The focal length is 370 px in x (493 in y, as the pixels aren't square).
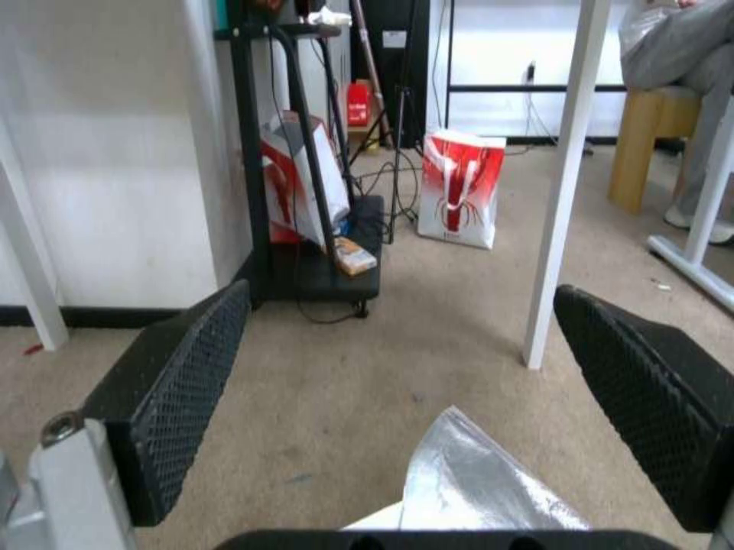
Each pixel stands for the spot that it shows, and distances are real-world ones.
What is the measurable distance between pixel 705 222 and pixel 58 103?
5.897 feet

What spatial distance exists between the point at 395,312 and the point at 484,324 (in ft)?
0.82

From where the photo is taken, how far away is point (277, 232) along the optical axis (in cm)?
122.5

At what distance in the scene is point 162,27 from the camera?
2.525 feet

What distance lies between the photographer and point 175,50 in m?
0.78

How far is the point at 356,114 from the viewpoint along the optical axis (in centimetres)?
238.4

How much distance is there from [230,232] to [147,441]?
1.05 meters

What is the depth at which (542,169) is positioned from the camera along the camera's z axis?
2.26 metres

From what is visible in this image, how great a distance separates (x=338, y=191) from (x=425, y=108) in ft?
5.86

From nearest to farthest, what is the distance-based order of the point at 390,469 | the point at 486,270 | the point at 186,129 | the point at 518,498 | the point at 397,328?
the point at 518,498
the point at 390,469
the point at 186,129
the point at 397,328
the point at 486,270

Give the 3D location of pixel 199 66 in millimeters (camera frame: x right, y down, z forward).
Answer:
(-390, -368, 851)

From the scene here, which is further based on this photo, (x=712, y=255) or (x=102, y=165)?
(x=712, y=255)

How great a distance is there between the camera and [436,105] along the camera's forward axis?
271.0 centimetres

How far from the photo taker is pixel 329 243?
104.2 centimetres

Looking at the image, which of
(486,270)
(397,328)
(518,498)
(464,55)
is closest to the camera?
(518,498)

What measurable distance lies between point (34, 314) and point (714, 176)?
1.92 m

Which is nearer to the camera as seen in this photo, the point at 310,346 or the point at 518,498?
the point at 518,498

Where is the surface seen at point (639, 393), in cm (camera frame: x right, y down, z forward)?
(6.3, 2.0, 8.5)

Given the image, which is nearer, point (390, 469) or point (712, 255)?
point (390, 469)

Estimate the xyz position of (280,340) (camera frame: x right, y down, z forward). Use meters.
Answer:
(-0.231, 0.124, 0.979)

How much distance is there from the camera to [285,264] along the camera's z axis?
3.693 feet

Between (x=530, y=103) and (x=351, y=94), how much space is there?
1333 mm

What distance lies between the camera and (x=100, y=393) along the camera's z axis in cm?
7.2
